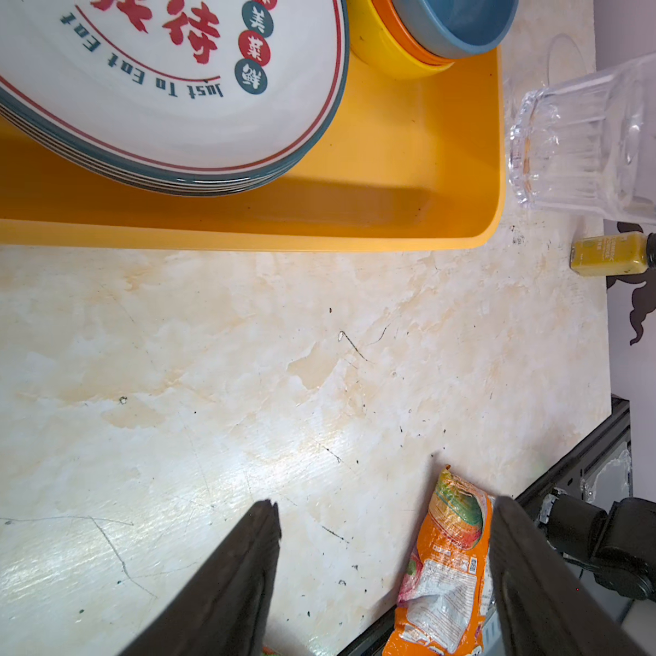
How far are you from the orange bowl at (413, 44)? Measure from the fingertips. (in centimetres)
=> 25.5 centimetres.
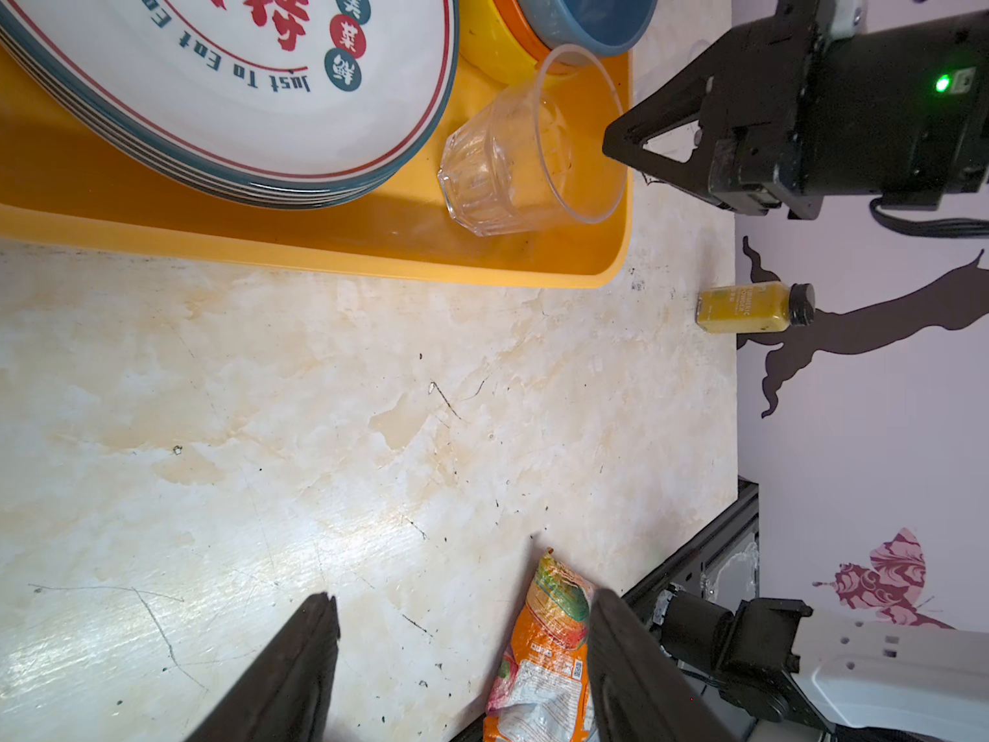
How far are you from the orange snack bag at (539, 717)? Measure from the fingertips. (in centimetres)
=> 30.7 centimetres.
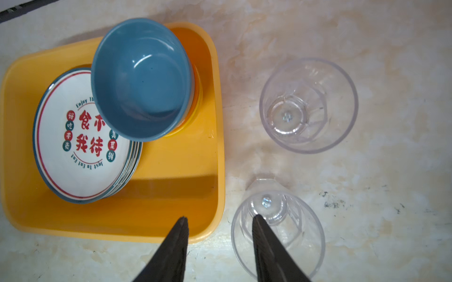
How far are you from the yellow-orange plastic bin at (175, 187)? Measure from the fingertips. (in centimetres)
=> 18.4 centimetres.
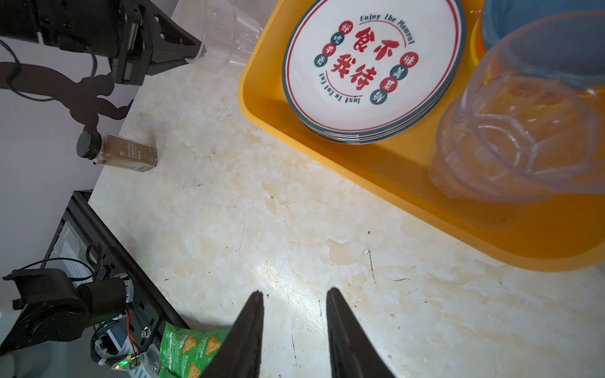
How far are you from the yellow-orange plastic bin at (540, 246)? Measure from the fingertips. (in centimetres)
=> 19.6 centimetres.
